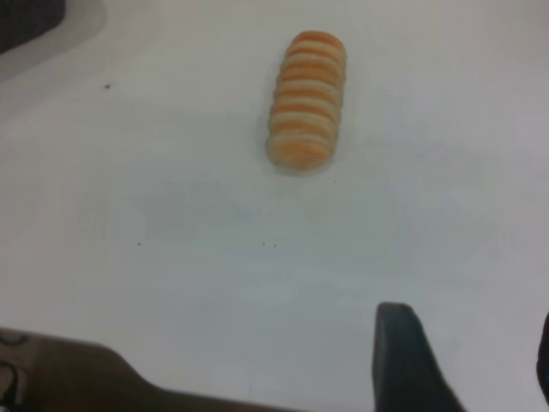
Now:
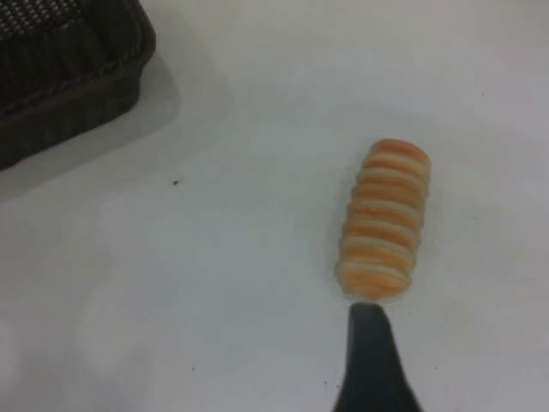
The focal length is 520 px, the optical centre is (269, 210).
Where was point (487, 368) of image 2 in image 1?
[405, 219]
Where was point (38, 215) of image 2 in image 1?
out of view
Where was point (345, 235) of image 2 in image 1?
[272, 115]
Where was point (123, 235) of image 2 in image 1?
[60, 136]
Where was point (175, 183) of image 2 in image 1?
[107, 87]
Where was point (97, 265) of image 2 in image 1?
[36, 164]
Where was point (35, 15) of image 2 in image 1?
out of view
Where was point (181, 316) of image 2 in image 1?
[124, 201]
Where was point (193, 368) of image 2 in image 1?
[139, 244]
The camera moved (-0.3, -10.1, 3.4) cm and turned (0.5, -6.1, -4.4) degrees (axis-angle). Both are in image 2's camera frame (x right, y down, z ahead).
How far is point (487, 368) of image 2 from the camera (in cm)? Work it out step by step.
Same point in image 1: (405, 219)
Lens distortion: small
With the camera's turn undone = (405, 219) rotated by (-0.5, 6.1, 4.4) degrees = (465, 237)
Parallax in y = 237 - 368 = -131 px
Pixels from centre = 237 - 210 = 27 px
Depth = (focal length × move down - pixels from centre × move ahead) / parallax = (520 × (-10.1) - 27 × 3.4) / (-131) = (-5252 - 91.8) / (-131) = -5343.8 / (-131) = 40.8 cm
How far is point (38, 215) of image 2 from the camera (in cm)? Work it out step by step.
Same point in image 1: out of view, so can't triangulate
Estimated depth ≈ 49.1 cm
